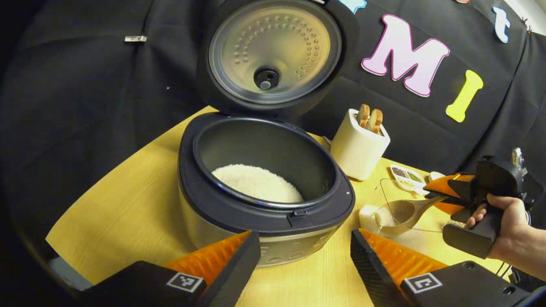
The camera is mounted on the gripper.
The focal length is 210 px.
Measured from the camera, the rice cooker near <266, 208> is 207 mm away.
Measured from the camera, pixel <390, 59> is 617 mm away.
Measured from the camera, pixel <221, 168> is 359 mm away.
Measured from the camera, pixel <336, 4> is 202 mm away.
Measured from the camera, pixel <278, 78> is 317 mm away.
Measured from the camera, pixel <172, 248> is 254 mm away.
